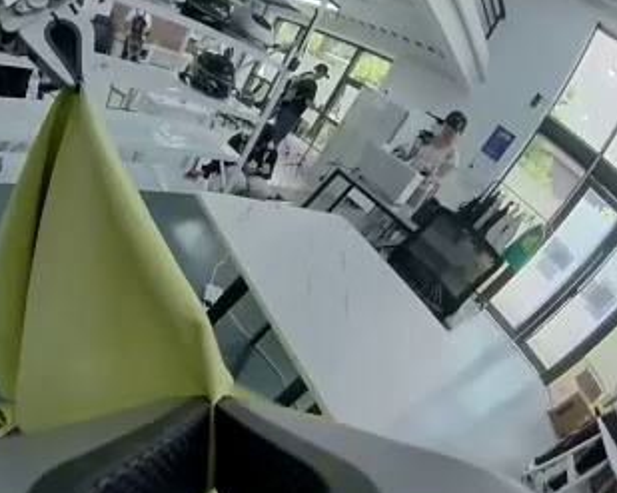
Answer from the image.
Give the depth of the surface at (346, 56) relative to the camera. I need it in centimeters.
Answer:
Roughly 549.3 cm from the viewpoint.
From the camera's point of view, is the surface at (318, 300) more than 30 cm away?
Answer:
Yes
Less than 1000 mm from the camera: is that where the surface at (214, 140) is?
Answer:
No
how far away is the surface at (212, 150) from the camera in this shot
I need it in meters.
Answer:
Estimated at 2.211 m.
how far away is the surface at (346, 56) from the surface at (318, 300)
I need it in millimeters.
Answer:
approx 6098 mm
